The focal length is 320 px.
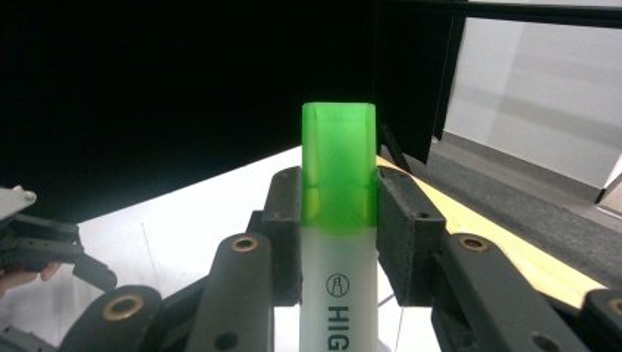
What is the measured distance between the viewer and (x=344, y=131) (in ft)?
0.301

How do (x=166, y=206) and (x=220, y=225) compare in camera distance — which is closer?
(x=220, y=225)

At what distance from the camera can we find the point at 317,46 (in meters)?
1.179

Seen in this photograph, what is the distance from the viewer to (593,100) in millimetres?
1294

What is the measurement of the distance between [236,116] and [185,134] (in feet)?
0.597

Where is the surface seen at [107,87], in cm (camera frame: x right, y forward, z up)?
(-54.2, 84.7, 23.6)

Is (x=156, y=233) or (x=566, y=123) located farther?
(x=566, y=123)

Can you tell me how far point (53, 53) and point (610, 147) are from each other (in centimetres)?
193.6

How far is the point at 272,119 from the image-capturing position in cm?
118.5

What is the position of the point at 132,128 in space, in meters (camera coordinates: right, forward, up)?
(-0.517, 0.923, 0.138)

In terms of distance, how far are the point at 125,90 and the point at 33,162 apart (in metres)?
0.293

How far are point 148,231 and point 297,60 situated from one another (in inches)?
35.13

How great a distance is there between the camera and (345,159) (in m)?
0.091

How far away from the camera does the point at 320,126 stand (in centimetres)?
9.1

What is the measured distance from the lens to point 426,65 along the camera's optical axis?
4.063 ft

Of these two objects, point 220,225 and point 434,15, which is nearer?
point 220,225

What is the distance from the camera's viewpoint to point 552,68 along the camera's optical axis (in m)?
1.371

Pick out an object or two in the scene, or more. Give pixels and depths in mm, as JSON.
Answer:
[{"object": "green-capped highlighter", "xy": [338, 220], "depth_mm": 90}]
